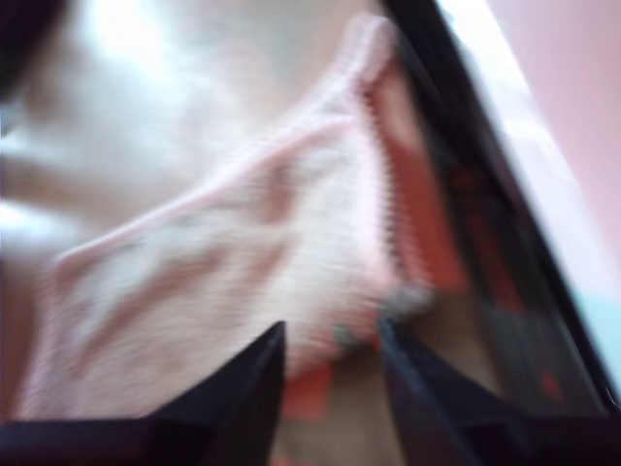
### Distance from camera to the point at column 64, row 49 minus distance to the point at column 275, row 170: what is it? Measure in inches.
~9.5 inches

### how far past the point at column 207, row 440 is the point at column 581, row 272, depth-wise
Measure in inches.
~3.3 inches

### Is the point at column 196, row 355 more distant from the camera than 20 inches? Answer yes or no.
No

